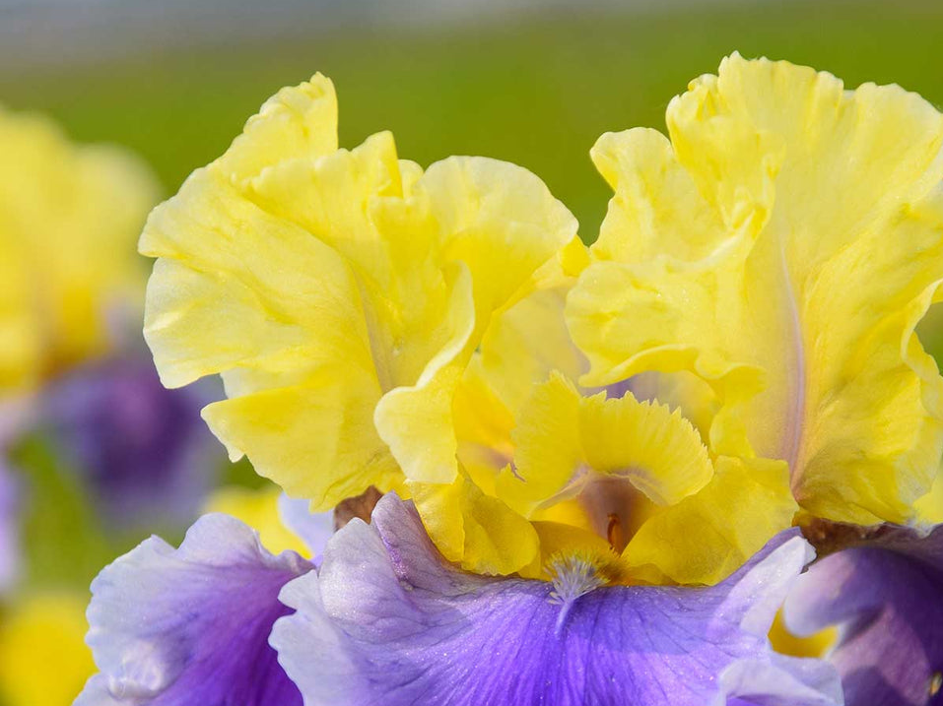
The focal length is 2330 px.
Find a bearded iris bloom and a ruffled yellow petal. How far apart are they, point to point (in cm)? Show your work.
Bearded iris bloom: pixel (591, 532), depth ≈ 34.5 cm
Ruffled yellow petal: pixel (796, 273), depth ≈ 32.2 cm
Offset in the image plane ≈ 4.5 cm
Depth offset = 34.5 - 32.2 = 2.3 cm
Distance = √(offset in the image plane² + depth offset²) = √(4.5² + 2.3²) = 5.1 cm
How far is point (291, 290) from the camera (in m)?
0.324
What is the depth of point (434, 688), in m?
0.301
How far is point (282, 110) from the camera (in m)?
0.321
